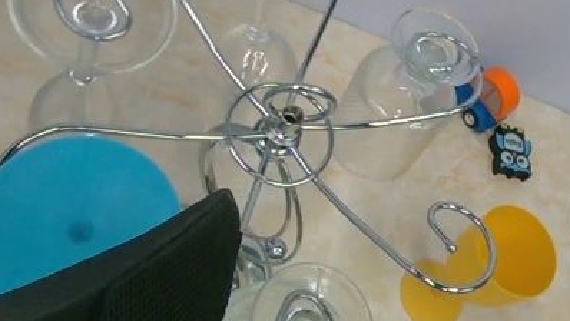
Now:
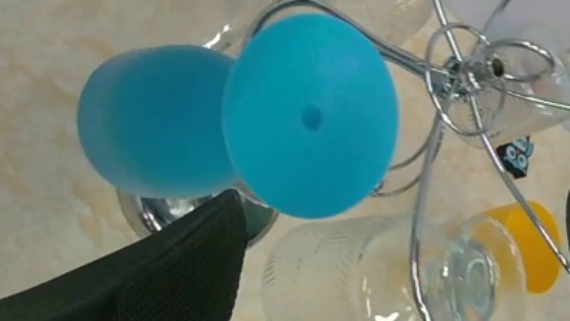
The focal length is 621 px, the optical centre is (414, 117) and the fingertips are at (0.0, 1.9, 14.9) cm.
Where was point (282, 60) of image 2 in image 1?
[28, 191]
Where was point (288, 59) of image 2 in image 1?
[34, 188]
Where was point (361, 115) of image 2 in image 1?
[133, 214]
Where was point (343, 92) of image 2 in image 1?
[106, 199]
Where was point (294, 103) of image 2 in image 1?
[56, 224]
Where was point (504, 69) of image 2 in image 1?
[303, 113]
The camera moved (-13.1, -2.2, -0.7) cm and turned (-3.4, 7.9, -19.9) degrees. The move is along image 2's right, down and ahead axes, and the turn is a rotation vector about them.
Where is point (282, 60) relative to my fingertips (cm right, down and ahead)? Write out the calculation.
Match in image 1: (28, 191)
Lens distortion: small
Without the rotation = (28, 191) rotated by (3.4, -7.9, 19.9) degrees = (-98, -5)
Shift in x = -98 - 282 = -380 px
Pixels from centre = -98 - 414 = -512 px
Depth = (focal length * move right - pixels from centre * move ahead) / shift = (621 * (-13.1) - (-512) * (-0.7)) / (-380) = (-8135.1 - 358.4) / (-380) = -8493.5 / (-380) = 22.4 cm
Right of the camera = (x - centre x) * depth / focal length = (282 - 414) * 22.4 / 621 = -4.8 cm
Down from the camera = (y - centre y) * depth / focal length = (60 - 117) * 22.4 / 621 = -2.1 cm
Offset = (right, down, depth) - fingertips = (-4.8, -2.1, 22.4) - (0.0, 1.9, 14.9) = (-4.8, -4.0, 7.5) cm
Would the fingertips close on that exact spot? no
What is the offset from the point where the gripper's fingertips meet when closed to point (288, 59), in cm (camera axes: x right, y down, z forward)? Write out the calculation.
Match in image 1: (34, 188)
Lens distortion: small
Without the rotation = (34, 188) rotated by (3.4, -7.9, 19.9) degrees = (-90, -6)
Shift in x = -90 - 288 = -378 px
Pixels from centre = -90 - 414 = -504 px
Depth = (focal length * move right - pixels from centre * move ahead) / shift = (621 * (-13.1) - (-504) * (-0.7)) / (-378) = (-8135.1 - 352.8) / (-378) = -8487.9 / (-378) = 22.5 cm
Right of the camera = (x - centre x) * depth / focal length = (288 - 414) * 22.5 / 621 = -4.6 cm
Down from the camera = (y - centre y) * depth / focal length = (59 - 117) * 22.5 / 621 = -2.1 cm
Offset = (right, down, depth) - fingertips = (-4.6, -2.1, 22.5) - (0.0, 1.9, 14.9) = (-4.6, -4.0, 7.6) cm
Would the fingertips close on that exact spot? no
